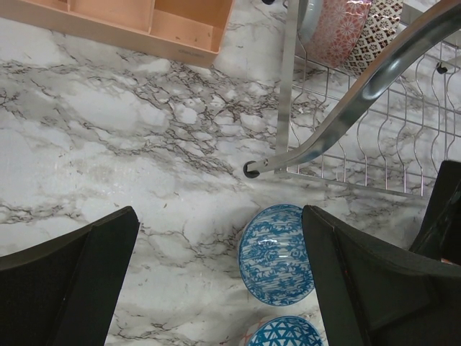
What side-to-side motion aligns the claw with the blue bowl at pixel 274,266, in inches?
It comes to 2.5 in to the right.
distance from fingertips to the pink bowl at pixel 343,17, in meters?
I'd put it at 0.275 m.
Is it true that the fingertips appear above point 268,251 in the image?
Yes.
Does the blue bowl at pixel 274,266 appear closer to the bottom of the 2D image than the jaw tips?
Yes.
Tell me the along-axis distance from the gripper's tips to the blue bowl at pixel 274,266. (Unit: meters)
Estimated 0.068 m.
